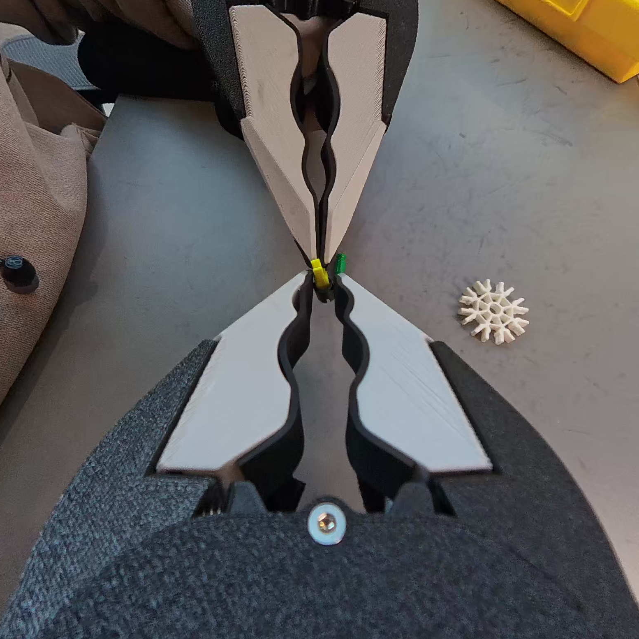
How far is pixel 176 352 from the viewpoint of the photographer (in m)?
0.181

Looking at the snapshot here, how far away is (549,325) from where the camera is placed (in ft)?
0.614

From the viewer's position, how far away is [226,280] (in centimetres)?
19.7

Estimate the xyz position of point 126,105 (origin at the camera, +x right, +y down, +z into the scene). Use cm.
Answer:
(-14.6, -16.3, 25.0)

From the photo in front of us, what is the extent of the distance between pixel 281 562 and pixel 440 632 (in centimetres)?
2.2

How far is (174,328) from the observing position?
0.186 metres

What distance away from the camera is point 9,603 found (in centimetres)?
14.2

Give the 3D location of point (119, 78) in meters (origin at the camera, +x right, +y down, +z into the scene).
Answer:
(-0.149, -0.181, 0.246)

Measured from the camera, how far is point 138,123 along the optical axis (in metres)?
0.243

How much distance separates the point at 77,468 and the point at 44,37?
36.8cm

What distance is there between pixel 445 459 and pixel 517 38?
1.263 feet

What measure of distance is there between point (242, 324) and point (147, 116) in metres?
0.233

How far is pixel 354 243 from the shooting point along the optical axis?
0.678ft

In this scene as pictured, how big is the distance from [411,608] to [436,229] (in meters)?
0.203

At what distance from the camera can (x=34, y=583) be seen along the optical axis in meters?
0.051

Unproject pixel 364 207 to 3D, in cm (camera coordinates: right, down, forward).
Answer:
(3.0, -7.5, 21.7)

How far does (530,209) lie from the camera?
21.7cm
